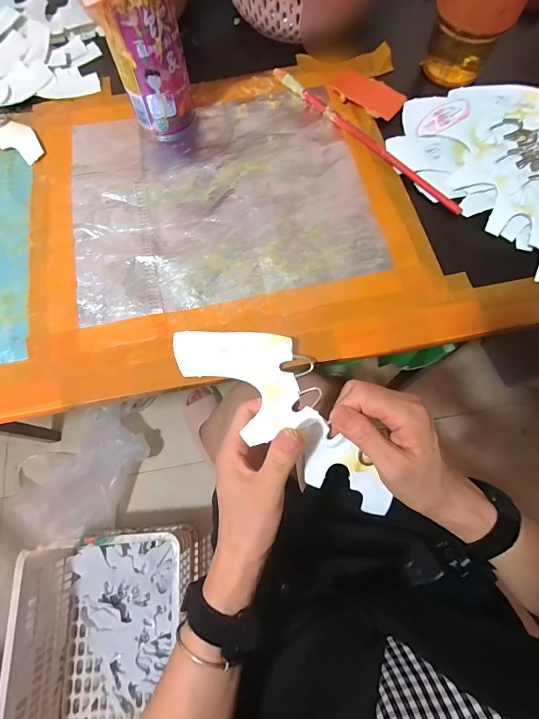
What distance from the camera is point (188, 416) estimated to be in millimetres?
1003

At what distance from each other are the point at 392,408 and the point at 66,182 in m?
0.374

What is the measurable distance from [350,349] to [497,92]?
0.311 m

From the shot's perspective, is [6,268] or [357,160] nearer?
[6,268]

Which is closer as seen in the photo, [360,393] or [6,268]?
[360,393]

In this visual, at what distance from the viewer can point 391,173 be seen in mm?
370

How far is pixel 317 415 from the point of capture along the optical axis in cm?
27.5

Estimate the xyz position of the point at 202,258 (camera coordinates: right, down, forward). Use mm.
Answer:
(-62, -93, 330)

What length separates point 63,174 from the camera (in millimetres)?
362

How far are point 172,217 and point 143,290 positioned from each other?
0.084 meters

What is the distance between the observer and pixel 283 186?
35.7 cm

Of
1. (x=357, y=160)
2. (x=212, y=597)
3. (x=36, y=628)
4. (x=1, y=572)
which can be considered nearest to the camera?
(x=212, y=597)

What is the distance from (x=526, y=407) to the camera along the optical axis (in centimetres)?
95.0

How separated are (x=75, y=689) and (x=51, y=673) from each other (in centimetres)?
8.1

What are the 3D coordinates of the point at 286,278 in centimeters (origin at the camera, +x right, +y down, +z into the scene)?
(1.6, -7.4, 32.8)

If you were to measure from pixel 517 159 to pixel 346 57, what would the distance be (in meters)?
0.230

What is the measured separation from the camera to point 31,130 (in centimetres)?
38.0

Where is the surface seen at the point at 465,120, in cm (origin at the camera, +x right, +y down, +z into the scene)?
(19.6, -23.9, 35.9)

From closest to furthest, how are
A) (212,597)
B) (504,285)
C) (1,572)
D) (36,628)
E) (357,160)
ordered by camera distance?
(212,597) < (504,285) < (357,160) < (36,628) < (1,572)

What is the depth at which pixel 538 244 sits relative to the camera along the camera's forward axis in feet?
1.080

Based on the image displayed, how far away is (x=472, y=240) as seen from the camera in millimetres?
348

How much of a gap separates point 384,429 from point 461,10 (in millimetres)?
408
